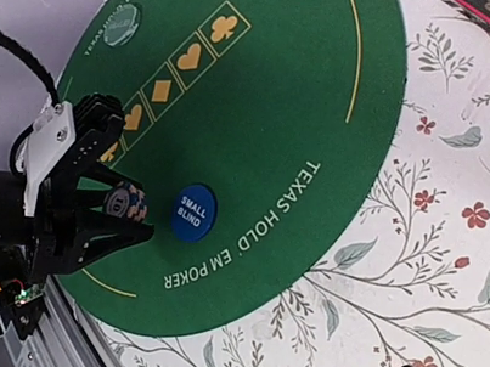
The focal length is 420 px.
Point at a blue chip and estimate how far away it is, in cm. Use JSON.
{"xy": [193, 219], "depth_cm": 34.2}
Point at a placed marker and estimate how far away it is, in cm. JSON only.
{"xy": [123, 24], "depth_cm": 49.1}
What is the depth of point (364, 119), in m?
0.27
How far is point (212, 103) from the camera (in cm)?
36.6
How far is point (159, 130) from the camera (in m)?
0.40
